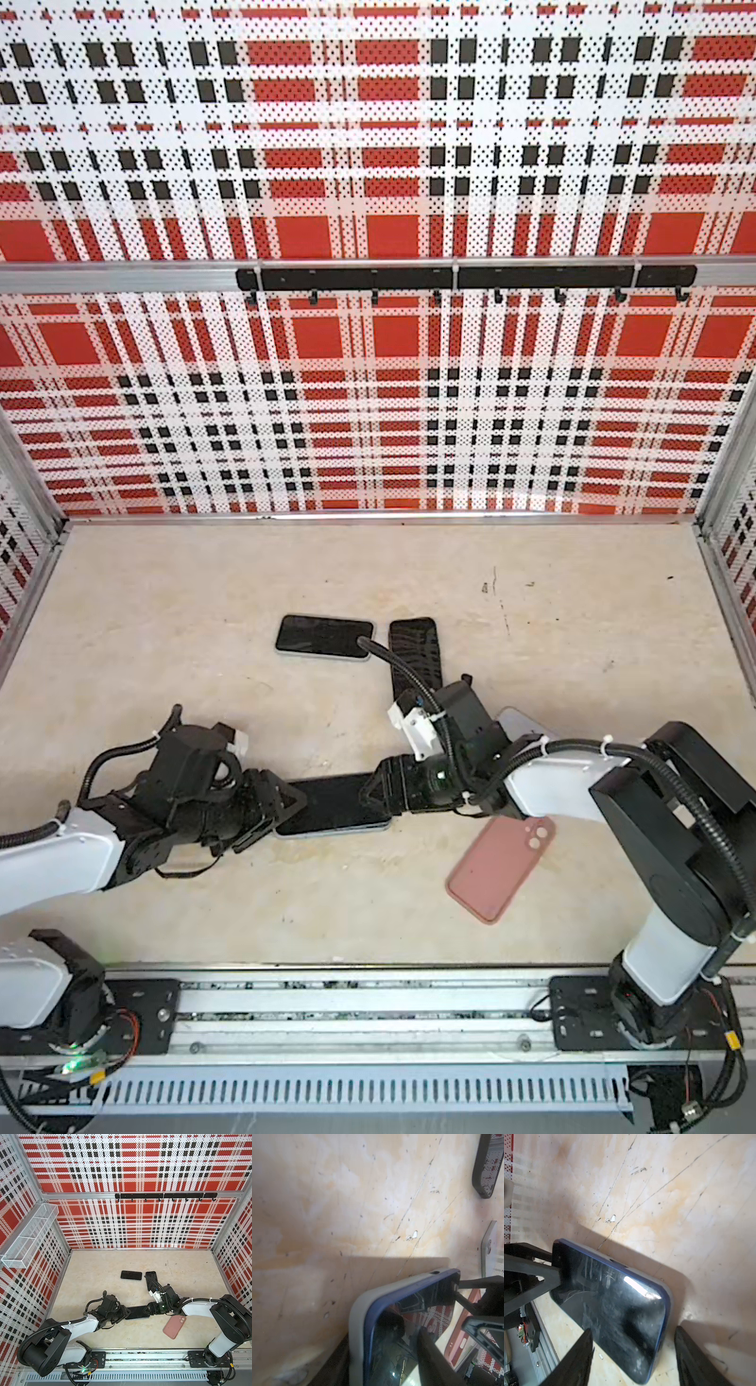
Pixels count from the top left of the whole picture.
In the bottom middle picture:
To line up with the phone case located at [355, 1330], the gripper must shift left.
